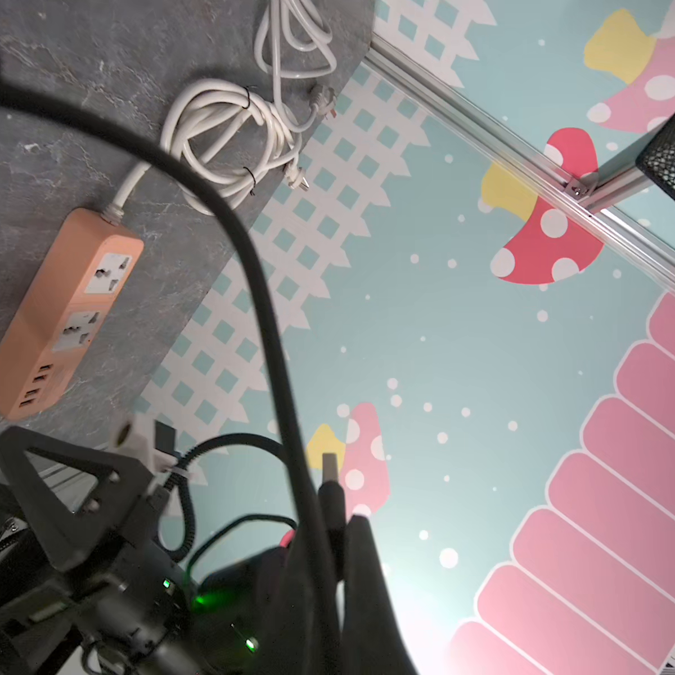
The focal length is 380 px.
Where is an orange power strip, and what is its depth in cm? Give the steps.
Pixel: (94, 254)
Opposite edges: (3, 415), (110, 224)
Apparent size = √((110 - 3)² + (415 - 224)²) = 219 px
Real size ≈ 15.6 cm
Distance = focal length × real size / apparent size = 380 × 15.6 / 219 = 27.1 cm
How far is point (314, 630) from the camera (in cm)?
6.2
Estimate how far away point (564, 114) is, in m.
0.540
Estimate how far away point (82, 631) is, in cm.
22.8
